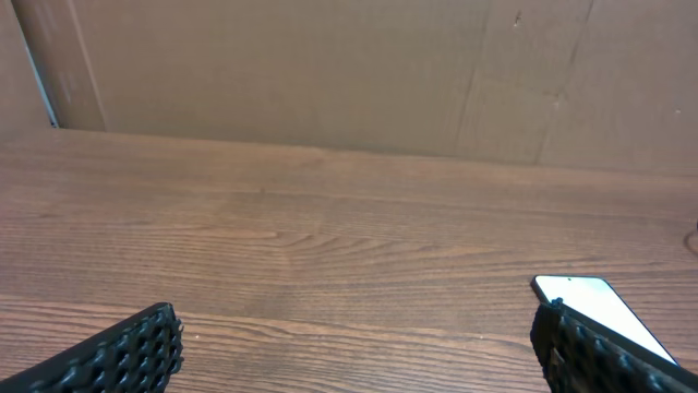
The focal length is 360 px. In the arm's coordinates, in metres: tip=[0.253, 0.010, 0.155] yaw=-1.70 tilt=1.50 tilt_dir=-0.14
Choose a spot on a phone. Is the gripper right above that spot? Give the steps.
Phone: at (590, 296)
Spot straight below the gripper: below the image
Error right in the image ≈ 0.246 m
Error up in the image ≈ 0.179 m
Image right, in the arm's axes = (cos(yaw), sin(yaw)) = (cos(-1.70), sin(-1.70)) = (-0.129, -0.992)
Image up, in the arm's axes = (-sin(yaw), cos(yaw)) = (0.992, -0.129)
Move = error right · image right + error up · image up = 0.246 · (-0.129, -0.992) + 0.179 · (0.992, -0.129) = (0.146, -0.267) m
Goal = tip + move = (0.253, 0.010) + (0.146, -0.267) = (0.399, -0.257) m
Distance to move = √(0.146² + (-0.267)²) = 0.304 m
Lined up (within 0.02 m)? 0.304 ≥ 0.02, so no
